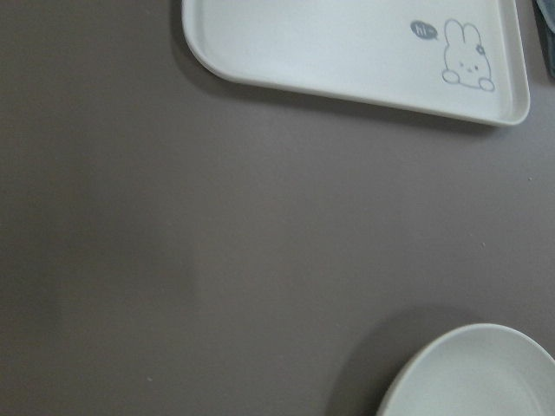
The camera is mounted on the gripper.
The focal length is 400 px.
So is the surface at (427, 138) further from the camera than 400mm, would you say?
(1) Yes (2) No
2
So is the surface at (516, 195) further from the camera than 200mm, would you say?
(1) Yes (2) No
1
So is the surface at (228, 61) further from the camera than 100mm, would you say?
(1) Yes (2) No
1
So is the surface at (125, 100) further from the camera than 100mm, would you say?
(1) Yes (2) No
1
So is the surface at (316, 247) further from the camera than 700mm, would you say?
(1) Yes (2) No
2
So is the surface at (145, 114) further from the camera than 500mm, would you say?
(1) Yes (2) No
2
